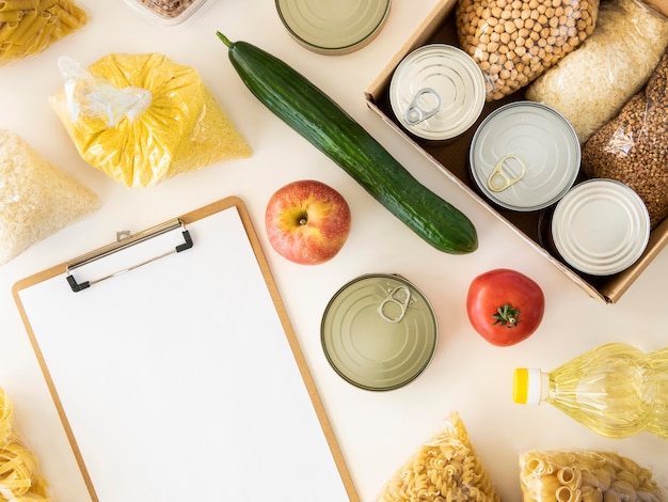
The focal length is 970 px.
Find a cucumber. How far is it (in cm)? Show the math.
Location: (351, 147)
Opposite edges: (217, 32), (473, 250)
Span in the image = sqrt((473 - 217)**2 + (250 - 32)**2) = 336 px
Actual span ~ 29.3 cm
Depth = focal length * actual span / span in the image = 970 * 29.3 / 336 = 84.6 cm
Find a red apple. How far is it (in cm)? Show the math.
Location: (307, 221)
Opposite edges: (268, 202), (345, 241)
Span in the image = sqrt((345 - 268)**2 + (241 - 202)**2) = 86 px
Actual span ~ 7.5 cm
Depth = focal length * actual span / span in the image = 970 * 7.5 / 86 = 84.6 cm
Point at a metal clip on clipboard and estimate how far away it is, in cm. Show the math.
Location: (125, 246)
Opposite edges: (66, 278), (187, 230)
Span in the image = sqrt((187 - 66)**2 + (278 - 230)**2) = 130 px
Actual span ~ 11.8 cm
Depth = focal length * actual span / span in the image = 970 * 11.8 / 130 = 88.0 cm
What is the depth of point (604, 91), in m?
0.803
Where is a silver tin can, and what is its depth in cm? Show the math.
Location: (379, 332)
Opposite edges: (361, 276), (397, 388)
Span in the image = sqrt((397 - 361)**2 + (388 - 276)**2) = 118 px
Actual span ~ 10.4 cm
Depth = focal length * actual span / span in the image = 970 * 10.4 / 118 = 85.5 cm
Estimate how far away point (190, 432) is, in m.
0.892
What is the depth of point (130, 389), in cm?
89.4
